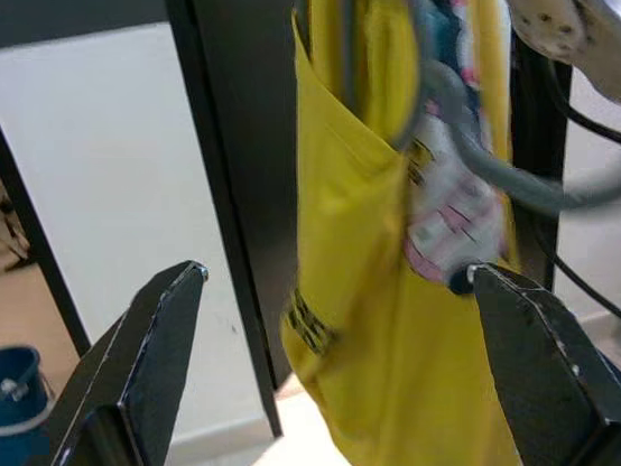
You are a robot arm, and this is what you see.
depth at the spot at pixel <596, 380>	7.1 cm
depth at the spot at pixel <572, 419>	7.3 cm
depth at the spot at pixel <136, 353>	7.4 cm
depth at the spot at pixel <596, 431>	6.8 cm
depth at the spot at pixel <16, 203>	87.8 cm
